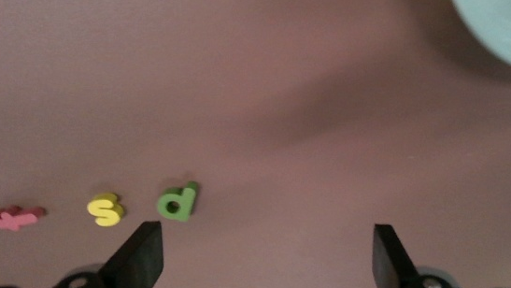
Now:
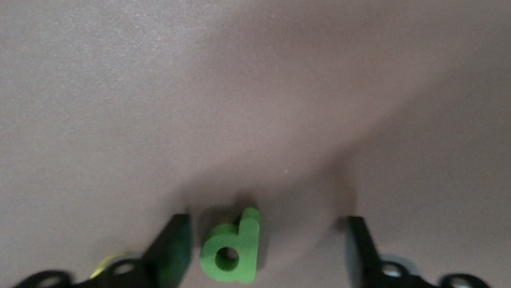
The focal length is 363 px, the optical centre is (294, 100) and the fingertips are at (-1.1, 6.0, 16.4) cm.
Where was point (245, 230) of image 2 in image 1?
[186, 193]
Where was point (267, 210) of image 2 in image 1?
[202, 185]
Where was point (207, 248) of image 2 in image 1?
[161, 200]
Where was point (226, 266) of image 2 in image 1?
[172, 210]
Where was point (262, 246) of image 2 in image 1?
[195, 202]
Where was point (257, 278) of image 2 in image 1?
[190, 218]
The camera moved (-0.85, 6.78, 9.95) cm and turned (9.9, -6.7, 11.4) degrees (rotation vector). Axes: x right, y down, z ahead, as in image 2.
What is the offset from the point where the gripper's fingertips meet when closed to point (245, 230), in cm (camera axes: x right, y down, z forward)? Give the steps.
Match in image 1: (186, 193)
Lens distortion: small
Without the rotation = (186, 193) rotated by (-9.9, 6.7, -11.4) degrees = (253, 277)
Parallax in y = 277 - 230 = 47 px
Pixels from centre = 277 - 100 = 177 px
Depth = (focal length * move down - pixels from centre * move ahead) / parallax = (363 * 6.78 - 177 * 9.95) / 47 = (2461.14 - 1761.15) / 47 = 699.99 / 47 = 14.9 cm
Right of the camera = (x - centre x) * depth / focal length = (245 - 294) * 14.9 / 363 = -2.0 cm
Down from the camera = (y - centre y) * depth / focal length = (230 - 100) * 14.9 / 363 = 5.3 cm
From the fingertips = (right, down, depth) - fingertips = (-2.0, 5.3, 14.9) - (-1.1, 6.0, 16.4) = (-0.9, -0.7, -1.5) cm
Between the fingers? yes
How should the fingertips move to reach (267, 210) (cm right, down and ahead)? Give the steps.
Match in image 1: (202, 185)
Lens distortion: small
Without the rotation = (202, 185) rotated by (-9.9, 6.7, -11.4) degrees = (267, 265)
Parallax in y = 265 - 210 = 55 px
Pixels from centre = 265 - 100 = 165 px
Depth = (focal length * move down - pixels from centre * move ahead) / parallax = (363 * 6.78 - 165 * 9.95) / 55 = (2461.14 - 1641.75) / 55 = 819.39 / 55 = 14.9 cm
Right of the camera = (x - centre x) * depth / focal length = (267 - 294) * 14.9 / 363 = -1.1 cm
Down from the camera = (y - centre y) * depth / focal length = (210 - 100) * 14.9 / 363 = 4.5 cm
From the fingertips = (right, down, depth) - fingertips = (-1.1, 4.5, 14.9) - (-1.1, 6.0, 16.4) = (0.0, -1.5, -1.5) cm
Between the fingers? maybe
